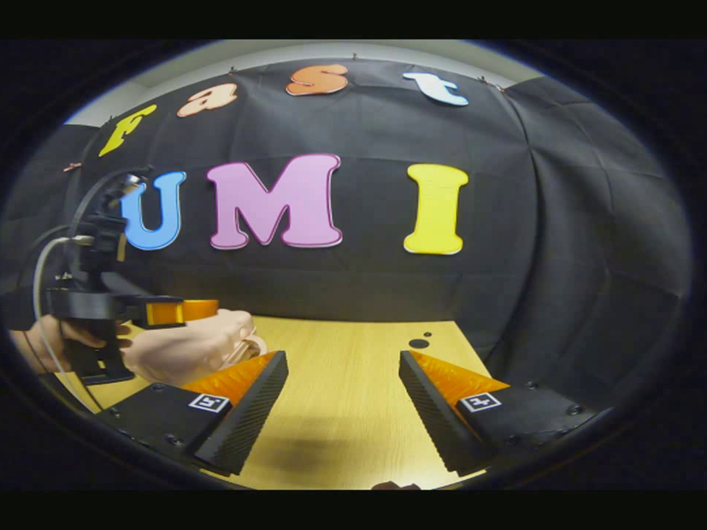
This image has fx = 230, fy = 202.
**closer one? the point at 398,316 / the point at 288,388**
the point at 288,388

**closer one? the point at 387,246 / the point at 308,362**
the point at 308,362

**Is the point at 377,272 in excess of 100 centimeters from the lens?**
no

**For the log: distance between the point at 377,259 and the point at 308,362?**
33.8 centimeters

